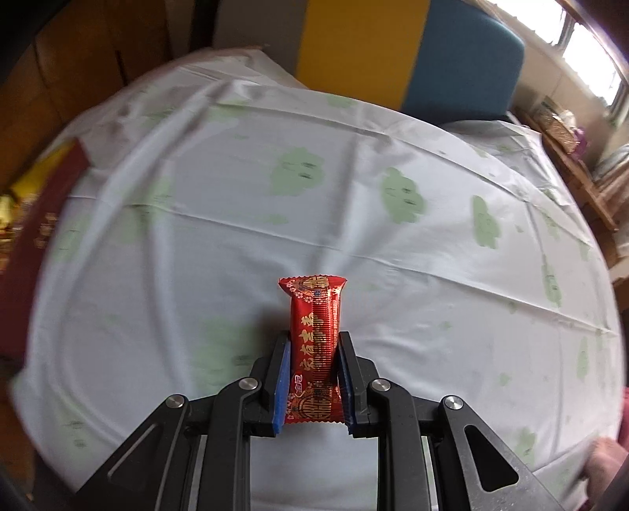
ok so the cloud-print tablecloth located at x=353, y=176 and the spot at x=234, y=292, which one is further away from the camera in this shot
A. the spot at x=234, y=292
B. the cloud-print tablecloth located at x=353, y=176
B
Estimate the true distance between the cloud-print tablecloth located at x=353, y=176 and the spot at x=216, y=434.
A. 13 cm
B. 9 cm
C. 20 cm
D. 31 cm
C
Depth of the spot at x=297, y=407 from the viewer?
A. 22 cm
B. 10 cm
B
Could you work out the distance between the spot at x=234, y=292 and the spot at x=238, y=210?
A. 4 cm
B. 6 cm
B
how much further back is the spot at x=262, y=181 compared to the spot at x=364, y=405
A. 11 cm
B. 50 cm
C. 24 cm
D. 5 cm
A
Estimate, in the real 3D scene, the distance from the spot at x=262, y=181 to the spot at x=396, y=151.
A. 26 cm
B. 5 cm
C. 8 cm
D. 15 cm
D
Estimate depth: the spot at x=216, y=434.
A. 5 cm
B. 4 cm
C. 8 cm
A
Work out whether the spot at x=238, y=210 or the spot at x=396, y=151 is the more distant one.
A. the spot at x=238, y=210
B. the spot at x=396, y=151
B
